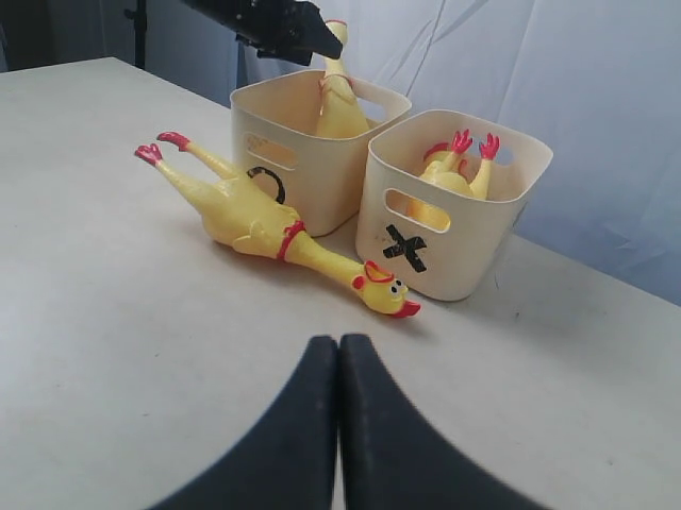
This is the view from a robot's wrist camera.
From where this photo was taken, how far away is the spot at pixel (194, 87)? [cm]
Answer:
147.0
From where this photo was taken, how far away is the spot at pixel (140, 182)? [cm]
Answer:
71.4
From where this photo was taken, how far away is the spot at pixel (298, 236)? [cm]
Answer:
57.6
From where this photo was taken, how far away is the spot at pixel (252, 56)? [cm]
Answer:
128.8
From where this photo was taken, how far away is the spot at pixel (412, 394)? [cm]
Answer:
48.0
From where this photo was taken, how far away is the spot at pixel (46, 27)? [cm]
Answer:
180.9
